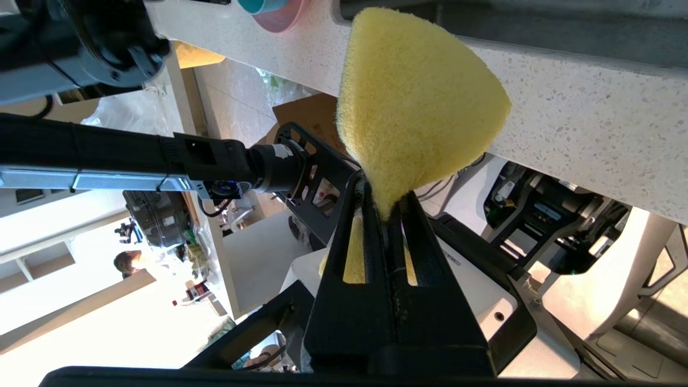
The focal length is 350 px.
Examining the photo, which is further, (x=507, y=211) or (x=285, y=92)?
(x=285, y=92)

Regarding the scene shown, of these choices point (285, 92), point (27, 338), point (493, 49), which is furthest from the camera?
point (27, 338)

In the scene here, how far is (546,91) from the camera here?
0.30m

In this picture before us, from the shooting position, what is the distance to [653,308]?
3.558 ft

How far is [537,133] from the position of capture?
31.3cm

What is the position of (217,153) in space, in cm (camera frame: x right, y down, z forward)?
(-18.4, -5.9, 49.8)

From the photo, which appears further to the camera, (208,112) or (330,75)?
(208,112)

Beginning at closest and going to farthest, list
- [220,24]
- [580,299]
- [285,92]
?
[220,24] → [580,299] → [285,92]

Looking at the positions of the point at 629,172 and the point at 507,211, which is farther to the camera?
the point at 507,211

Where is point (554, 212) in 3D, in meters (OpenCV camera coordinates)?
(0.584, 0.047, 0.963)

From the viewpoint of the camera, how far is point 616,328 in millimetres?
1175

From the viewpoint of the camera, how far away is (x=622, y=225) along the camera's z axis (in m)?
0.89

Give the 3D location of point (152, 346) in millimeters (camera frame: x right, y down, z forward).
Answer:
(-1834, 1439, 3266)

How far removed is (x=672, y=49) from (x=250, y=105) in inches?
108.11

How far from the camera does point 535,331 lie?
40.4 centimetres

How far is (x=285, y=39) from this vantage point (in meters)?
0.56

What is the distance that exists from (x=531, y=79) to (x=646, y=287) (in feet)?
3.00

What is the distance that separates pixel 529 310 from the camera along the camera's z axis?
16.53 inches

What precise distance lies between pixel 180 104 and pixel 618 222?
1.37 metres

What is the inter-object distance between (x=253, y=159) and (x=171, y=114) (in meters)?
0.83

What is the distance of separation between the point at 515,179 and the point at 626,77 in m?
0.83

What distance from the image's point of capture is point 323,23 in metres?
0.48

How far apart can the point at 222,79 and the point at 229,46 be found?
2582 mm
